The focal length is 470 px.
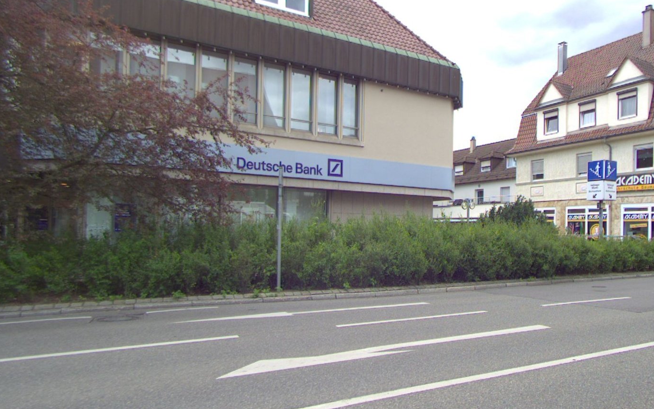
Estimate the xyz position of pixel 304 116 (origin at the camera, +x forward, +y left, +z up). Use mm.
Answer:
(17243, 790, 3043)

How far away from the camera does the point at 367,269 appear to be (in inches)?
470

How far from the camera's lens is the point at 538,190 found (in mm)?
32611

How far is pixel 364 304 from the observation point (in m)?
8.66

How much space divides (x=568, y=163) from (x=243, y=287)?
1075 inches

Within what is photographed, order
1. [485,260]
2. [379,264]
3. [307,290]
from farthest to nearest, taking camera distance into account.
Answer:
[485,260] → [379,264] → [307,290]

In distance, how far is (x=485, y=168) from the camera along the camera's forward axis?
1675 inches

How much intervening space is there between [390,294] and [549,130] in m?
27.0

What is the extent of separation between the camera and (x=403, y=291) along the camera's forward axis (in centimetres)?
1103

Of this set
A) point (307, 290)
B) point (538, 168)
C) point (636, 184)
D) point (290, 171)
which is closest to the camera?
point (307, 290)

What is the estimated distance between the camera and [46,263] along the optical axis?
9.75 meters

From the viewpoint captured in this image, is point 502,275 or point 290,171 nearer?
point 502,275

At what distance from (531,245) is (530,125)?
23721mm

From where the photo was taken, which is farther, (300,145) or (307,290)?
(300,145)

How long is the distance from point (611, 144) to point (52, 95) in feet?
95.0

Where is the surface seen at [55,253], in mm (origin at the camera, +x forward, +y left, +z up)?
(9817, 5319, -950)

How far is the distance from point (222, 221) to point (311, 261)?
2604 millimetres

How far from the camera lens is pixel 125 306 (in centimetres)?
892

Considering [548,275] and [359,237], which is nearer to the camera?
[359,237]

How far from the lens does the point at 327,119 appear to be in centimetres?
1776

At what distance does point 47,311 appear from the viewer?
8601 millimetres

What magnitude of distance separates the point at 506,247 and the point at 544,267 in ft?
5.31

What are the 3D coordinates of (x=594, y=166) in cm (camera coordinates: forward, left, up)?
(1705, -1022, 140)
